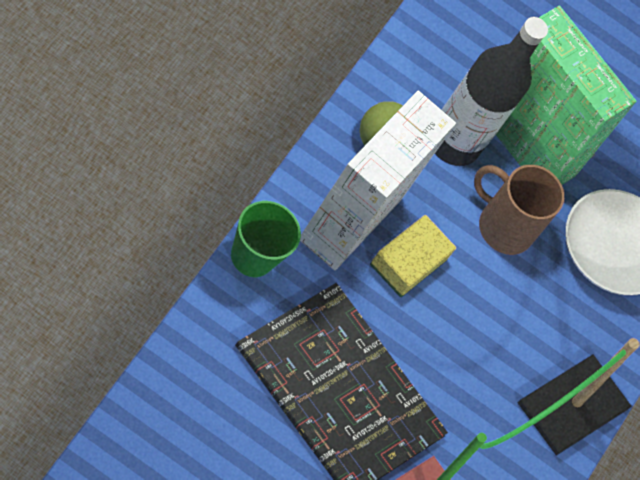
Q1. Guess how far the mug near column 518, row 207 is from the lens. (Unit: m) Round it.
A1. 3.6 m

Q2. How far does the bowl near column 607, row 240 lie from the point of view of this shot? (Unit: m) Round it.
A2. 3.7 m

Q3. From this vantage point, how far off is the box near column 565, row 103? (Unit: m) Round it.
A3. 3.6 m

Q4. Checking: how far is the sponge near column 412, row 256 from my camera right now? (Unit: m) Round it.
A4. 3.6 m

Q5. Quick one: depth of the surface at column 438, row 6? (Unit: m) Round it.
A5. 3.8 m

Q6. Guess how far the surface at column 344, row 353 is from the lens. (Unit: m) Round it.
A6. 3.5 m

Q7. What's the range from the camera to the surface at column 598, row 305? (Unit: m) Round it.
A7. 3.7 m

